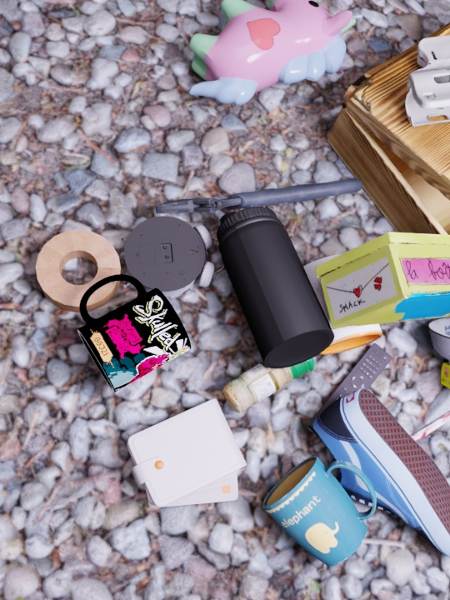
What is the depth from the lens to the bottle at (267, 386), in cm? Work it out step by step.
Edge pixels: (232, 406), (315, 357)
Physical span parallel to the image plane: about 11.6 cm
Span in pixels = sqrt((315 - 232)^2 + (406 - 357)^2) = 96 px
Focal length: about 760 px
Depth = focal length * physical span / span in pixels = 760 * 11.6 / 96 = 91.8 cm
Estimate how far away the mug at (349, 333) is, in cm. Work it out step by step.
Edge pixels: (333, 255), (351, 349)
Physical span parallel to the image plane: about 11.8 cm
Span in pixels = sqrt((351 - 333)^2 + (349 - 255)^2) = 96 px
Depth = focal length * physical span / span in pixels = 760 * 11.8 / 96 = 93.4 cm
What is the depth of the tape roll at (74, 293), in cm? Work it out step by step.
Edge pixels: (35, 270), (121, 270)
Physical span parallel to the image plane: about 10.1 cm
Span in pixels = 121 - 35 = 86 px
Depth = focal length * physical span / span in pixels = 760 * 10.1 / 86 = 89.3 cm
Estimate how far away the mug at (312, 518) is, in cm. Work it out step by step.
Edge pixels: (288, 472), (360, 546)
Physical span parallel to the image plane: about 11.7 cm
Span in pixels = sqrt((360 - 288)^2 + (546 - 472)^2) = 103 px
Depth = focal length * physical span / span in pixels = 760 * 11.7 / 103 = 86.3 cm
